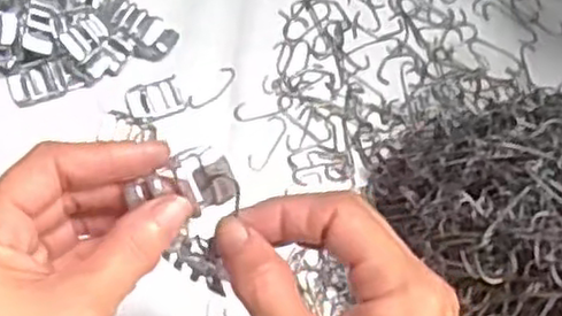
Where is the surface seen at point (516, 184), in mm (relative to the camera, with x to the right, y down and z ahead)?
(120, 15, 443)

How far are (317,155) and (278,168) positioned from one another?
1.16 inches

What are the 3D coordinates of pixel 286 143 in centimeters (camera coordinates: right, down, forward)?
(0.2, -1.0, 54.5)

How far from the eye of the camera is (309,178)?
0.539 meters

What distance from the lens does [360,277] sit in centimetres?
27.0

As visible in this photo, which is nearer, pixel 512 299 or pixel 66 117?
pixel 512 299

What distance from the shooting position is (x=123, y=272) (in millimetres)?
247

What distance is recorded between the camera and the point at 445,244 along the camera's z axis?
1.498 ft

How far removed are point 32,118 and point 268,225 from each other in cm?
28.0

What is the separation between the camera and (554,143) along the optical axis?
0.447 m

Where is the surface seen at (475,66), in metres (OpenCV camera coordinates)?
(0.133, -0.064, 0.595)

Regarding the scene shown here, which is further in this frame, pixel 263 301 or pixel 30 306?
pixel 263 301

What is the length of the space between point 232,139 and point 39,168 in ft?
0.941

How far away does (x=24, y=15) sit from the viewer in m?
0.504

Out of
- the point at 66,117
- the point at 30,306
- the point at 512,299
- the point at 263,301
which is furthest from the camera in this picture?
the point at 66,117

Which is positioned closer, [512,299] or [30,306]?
[30,306]

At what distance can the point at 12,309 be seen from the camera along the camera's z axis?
0.226 metres

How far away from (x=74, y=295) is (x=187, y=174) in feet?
0.206

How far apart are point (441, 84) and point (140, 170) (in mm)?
358

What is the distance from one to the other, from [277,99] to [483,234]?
0.178 m

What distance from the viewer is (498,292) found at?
448 millimetres

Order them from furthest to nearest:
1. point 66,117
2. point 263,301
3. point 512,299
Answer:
point 66,117, point 512,299, point 263,301

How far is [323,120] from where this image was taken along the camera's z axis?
556 mm
